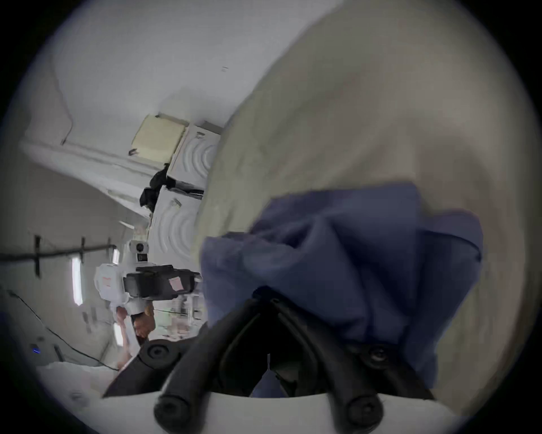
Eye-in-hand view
The photo places the spot at (200, 191) at a depth of 1.27 m.
In camera coordinates, the spot at (184, 127) has a depth of 1.28 m.
Depth-wise, of the spot at (136, 182) and the spot at (191, 204), the nearer is the spot at (191, 204).
